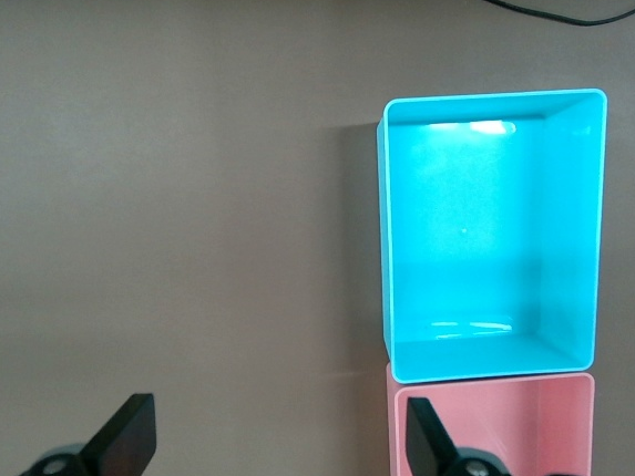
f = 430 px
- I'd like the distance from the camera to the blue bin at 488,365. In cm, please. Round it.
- 52 centimeters
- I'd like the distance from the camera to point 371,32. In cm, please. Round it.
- 53 centimeters
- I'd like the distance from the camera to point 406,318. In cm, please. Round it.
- 59 centimeters
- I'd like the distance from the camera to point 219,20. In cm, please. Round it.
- 52 centimeters
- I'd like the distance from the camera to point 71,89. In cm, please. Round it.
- 53 centimeters
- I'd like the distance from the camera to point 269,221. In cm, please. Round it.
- 56 centimeters
